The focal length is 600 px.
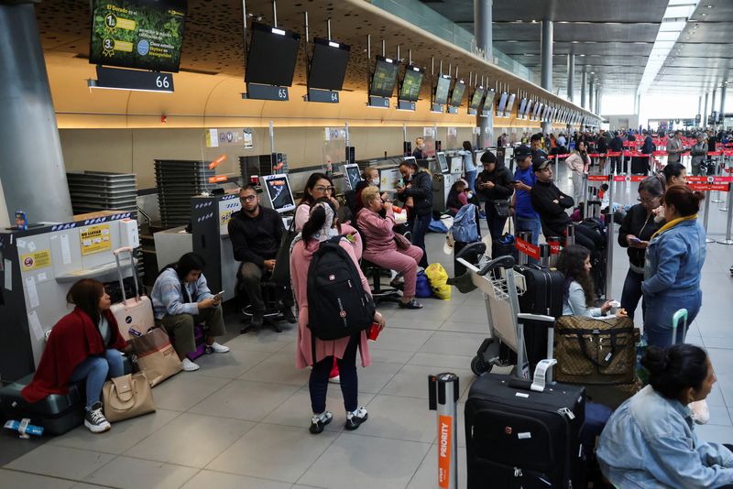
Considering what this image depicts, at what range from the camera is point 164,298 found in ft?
16.9

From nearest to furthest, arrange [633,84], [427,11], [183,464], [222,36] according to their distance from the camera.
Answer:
1. [183,464]
2. [222,36]
3. [427,11]
4. [633,84]

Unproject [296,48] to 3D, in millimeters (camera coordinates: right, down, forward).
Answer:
(-807, -2264, 6949)

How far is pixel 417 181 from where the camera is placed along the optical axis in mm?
8602

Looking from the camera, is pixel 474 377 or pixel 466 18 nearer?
pixel 474 377

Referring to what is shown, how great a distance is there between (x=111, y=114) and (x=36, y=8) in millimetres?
3739

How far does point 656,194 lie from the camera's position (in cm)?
521

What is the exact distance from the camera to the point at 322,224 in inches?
155

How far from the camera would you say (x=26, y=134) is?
4777 millimetres

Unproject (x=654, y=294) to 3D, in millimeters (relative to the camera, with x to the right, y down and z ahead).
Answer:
(1891, 328, 3959)

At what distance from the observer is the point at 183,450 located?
3.89 meters

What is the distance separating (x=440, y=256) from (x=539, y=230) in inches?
82.3

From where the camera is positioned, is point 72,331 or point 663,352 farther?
point 72,331

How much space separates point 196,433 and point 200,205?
9.47ft

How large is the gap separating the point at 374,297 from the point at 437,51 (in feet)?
18.8

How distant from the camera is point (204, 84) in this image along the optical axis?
36.8ft

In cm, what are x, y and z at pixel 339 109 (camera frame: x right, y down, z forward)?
(-75, -376, 1680)

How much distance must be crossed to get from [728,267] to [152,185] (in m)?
8.59

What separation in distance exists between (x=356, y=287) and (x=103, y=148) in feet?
21.6

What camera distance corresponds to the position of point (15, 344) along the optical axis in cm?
457

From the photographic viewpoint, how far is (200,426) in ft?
13.9

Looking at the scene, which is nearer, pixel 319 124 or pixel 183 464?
pixel 183 464

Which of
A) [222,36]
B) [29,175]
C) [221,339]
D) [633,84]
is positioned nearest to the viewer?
[29,175]
